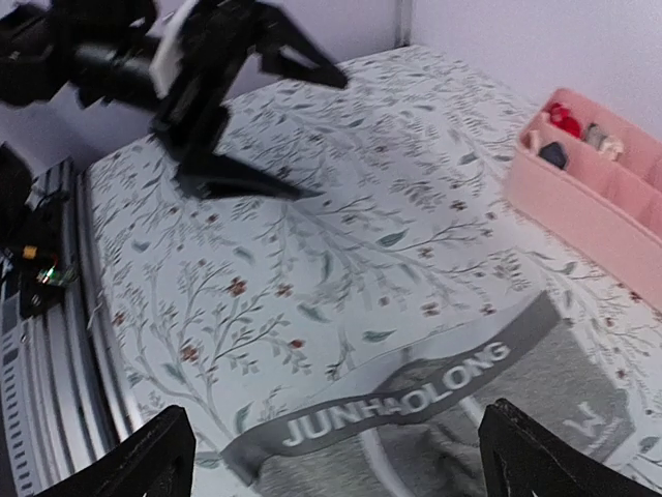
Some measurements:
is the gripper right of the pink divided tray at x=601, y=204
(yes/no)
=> no
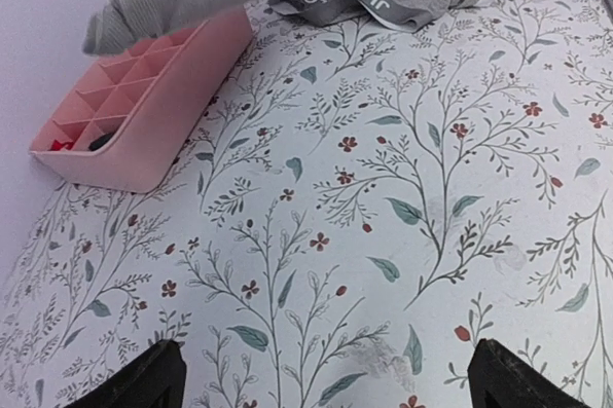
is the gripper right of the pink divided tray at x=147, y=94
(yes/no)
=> yes
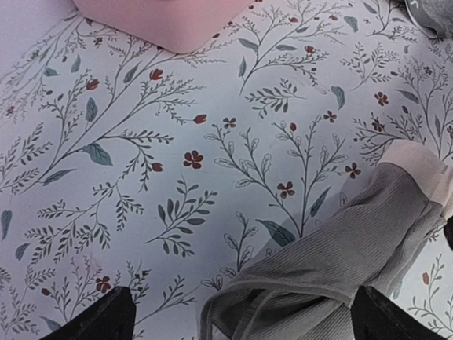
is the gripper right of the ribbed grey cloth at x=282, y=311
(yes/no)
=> no
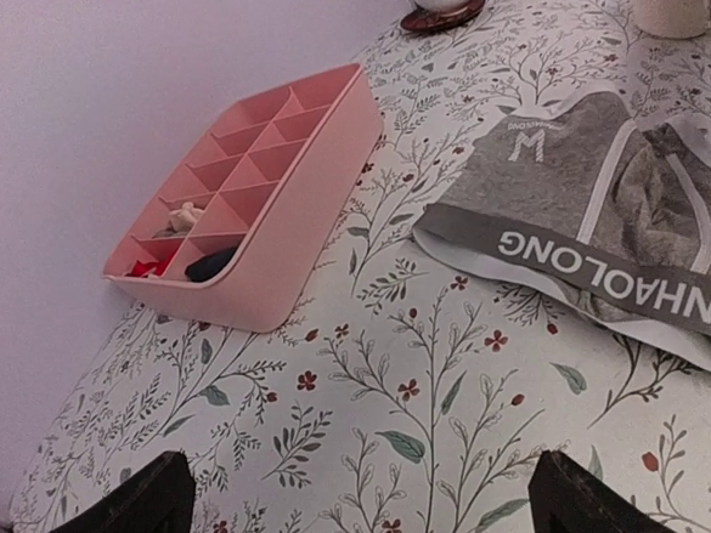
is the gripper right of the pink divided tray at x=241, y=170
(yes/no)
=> yes
